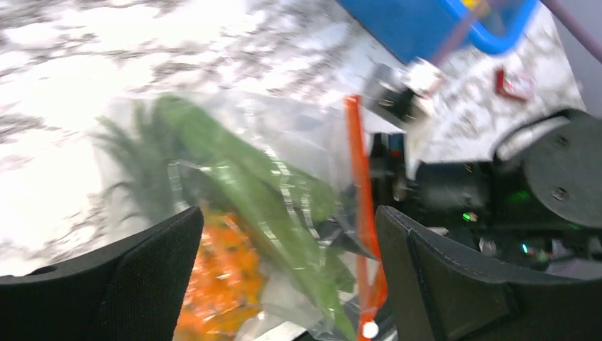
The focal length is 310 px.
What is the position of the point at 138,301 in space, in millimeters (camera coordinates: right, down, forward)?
(-49, 38, 90)

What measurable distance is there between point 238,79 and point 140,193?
15.0cm

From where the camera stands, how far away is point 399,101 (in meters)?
0.207

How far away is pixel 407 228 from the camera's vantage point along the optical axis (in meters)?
0.112

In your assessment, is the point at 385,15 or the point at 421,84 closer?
the point at 421,84

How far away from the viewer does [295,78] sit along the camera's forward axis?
1.146 ft

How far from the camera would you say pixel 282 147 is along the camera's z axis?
337mm

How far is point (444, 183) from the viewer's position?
0.225 metres

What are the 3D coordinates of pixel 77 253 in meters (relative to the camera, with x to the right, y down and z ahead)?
(-0.196, 0.068, 0.263)

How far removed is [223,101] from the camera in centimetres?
31.8

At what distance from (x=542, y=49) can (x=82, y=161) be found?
2.228 feet

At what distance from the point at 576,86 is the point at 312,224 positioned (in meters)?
0.588

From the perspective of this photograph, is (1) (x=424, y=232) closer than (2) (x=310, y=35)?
Yes

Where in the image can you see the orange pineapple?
(219, 277)

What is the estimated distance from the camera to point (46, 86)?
264 millimetres

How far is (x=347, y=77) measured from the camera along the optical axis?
374 millimetres

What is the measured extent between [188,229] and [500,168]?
0.194m

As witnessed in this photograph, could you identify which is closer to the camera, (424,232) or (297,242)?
(424,232)
